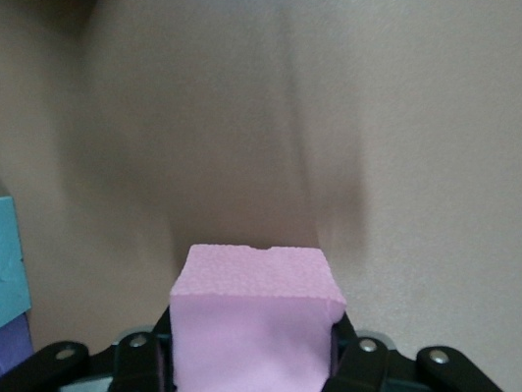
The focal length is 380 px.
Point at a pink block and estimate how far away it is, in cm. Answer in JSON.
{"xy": [254, 311], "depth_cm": 12.4}
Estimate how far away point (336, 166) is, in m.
0.176
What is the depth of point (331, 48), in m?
0.170
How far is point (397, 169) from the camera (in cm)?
17.4
